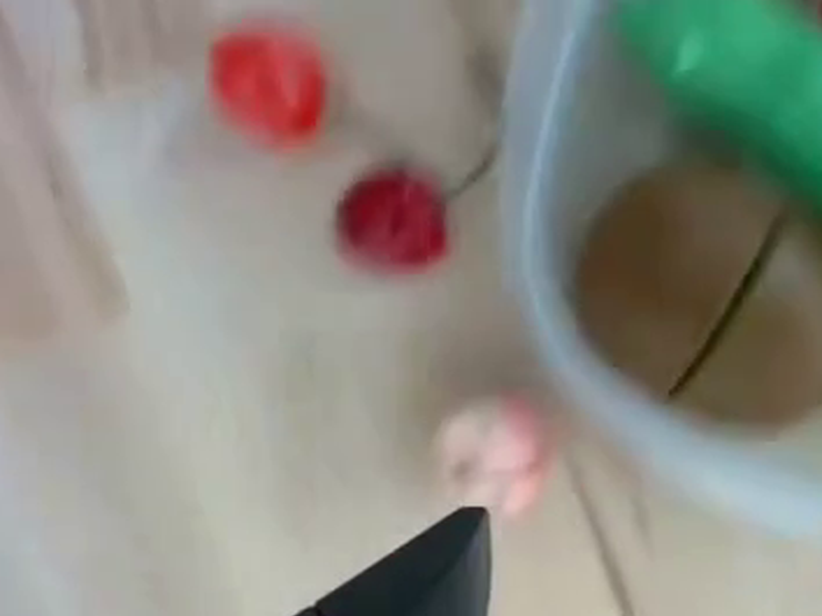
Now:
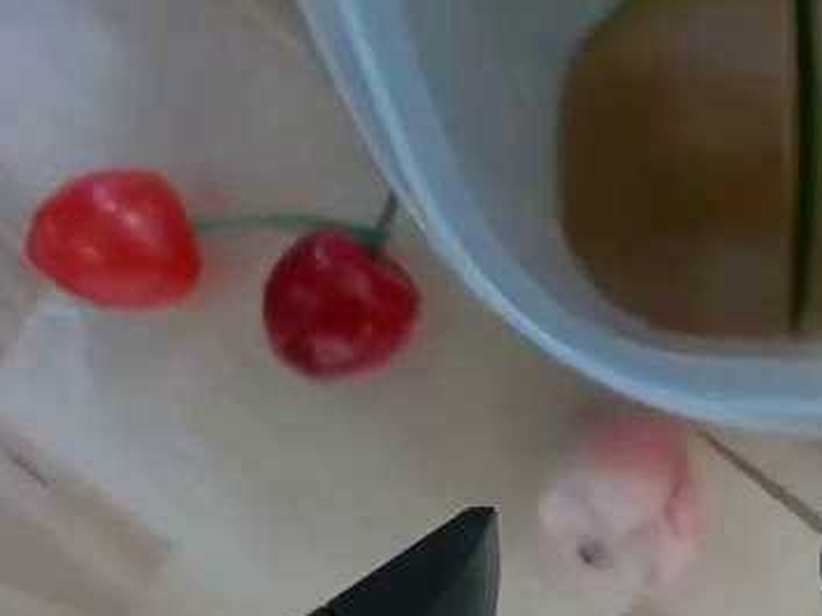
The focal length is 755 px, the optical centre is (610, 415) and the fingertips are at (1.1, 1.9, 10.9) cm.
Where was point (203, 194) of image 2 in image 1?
[335, 86]
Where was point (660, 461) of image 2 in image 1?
[537, 439]
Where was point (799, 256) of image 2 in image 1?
[701, 355]
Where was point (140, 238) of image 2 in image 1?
[285, 91]
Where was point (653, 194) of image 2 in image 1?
[639, 283]
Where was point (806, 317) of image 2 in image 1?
[684, 390]
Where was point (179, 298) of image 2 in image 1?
[282, 146]
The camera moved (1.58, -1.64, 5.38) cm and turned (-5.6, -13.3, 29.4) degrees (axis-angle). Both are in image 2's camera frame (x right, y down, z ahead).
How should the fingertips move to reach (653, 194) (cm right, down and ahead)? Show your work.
Same point in image 1: (639, 283)
Lens distortion: small
With the camera's turn undone = (639, 283) rotated by (5.6, 13.3, -29.4) degrees = (722, 161)
Shift in x = 722 − 653 = 69 px
Pixels from centre = 722 − 610 = 112 px
Depth = (focal length × move right − pixels from centre × move ahead) ÷ shift = (755 × 1.58 − 112 × 5.38) ÷ 69 = (1192.9 − 602.56) ÷ 69 = 590.34 ÷ 69 = 8.6 cm
Right of the camera = (x − centre x) × depth ÷ focal length = (653 − 610) × 8.6 ÷ 755 = 0.5 cm
Down from the camera = (y − centre y) × depth ÷ focal length = (194 − 415) × 8.6 ÷ 755 = -2.5 cm
From the fingertips = (right, down, depth) − fingertips = (0.5, -2.5, 8.6) − (1.1, 1.9, 10.9) = (-0.6, -4.4, -2.3) cm
Is that point where the fingertips would close? no
